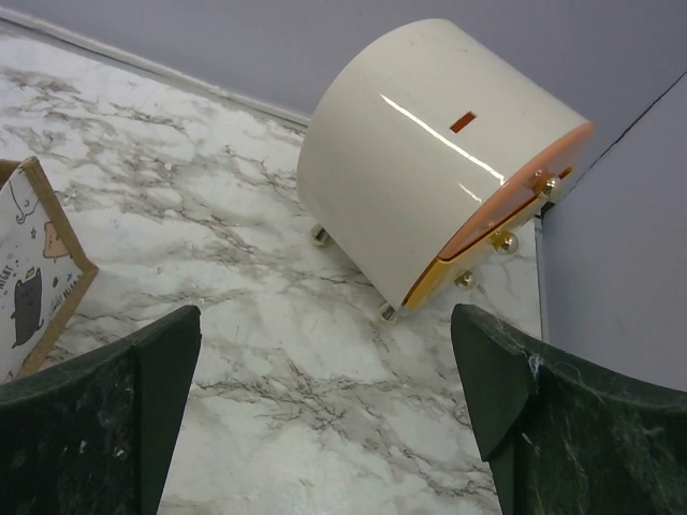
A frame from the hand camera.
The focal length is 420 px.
- In 3D, how far are the fingertips from the canvas bag seen at <46, 270>?
- About 12.7 in
